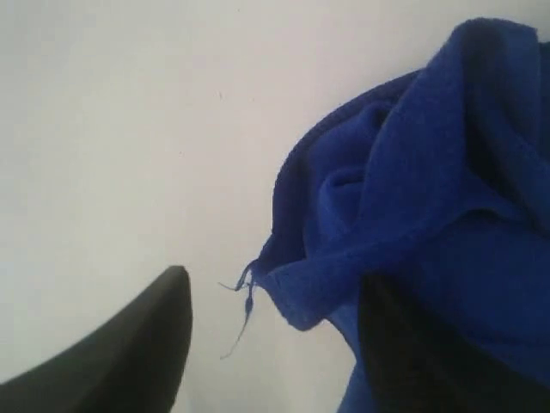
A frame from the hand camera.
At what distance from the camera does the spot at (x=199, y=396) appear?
Looks like 0.365 meters.
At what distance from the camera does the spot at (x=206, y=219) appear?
Looks like 0.336 meters.
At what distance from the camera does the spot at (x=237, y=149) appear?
Looks like 0.303 meters.
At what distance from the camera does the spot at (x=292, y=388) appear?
Looks like 0.291 meters.
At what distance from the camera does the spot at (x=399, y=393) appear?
Looks like 0.086 meters.
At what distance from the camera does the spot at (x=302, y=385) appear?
Looks like 0.284 meters.
